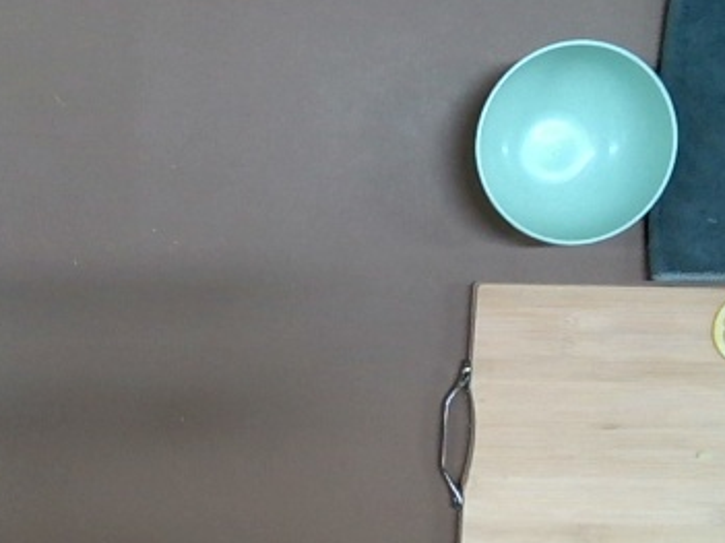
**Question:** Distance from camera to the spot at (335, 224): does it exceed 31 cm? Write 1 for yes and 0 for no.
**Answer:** 1

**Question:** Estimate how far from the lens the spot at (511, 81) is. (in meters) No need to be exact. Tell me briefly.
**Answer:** From the lens, the spot at (511, 81) is about 0.56 m away.

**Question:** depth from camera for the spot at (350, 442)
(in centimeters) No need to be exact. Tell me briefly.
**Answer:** Seen from the camera, the spot at (350, 442) lies at a depth of 61 cm.

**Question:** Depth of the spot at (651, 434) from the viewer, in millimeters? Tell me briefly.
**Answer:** The distance between the lens and the spot at (651, 434) is 620 mm.

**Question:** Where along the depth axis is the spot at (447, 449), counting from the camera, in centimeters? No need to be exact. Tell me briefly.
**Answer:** The camera is separated from the spot at (447, 449) by 62 cm.

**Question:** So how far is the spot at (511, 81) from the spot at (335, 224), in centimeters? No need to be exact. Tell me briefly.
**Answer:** Taking depth into account, the spot at (511, 81) and the spot at (335, 224) are 16 cm apart.

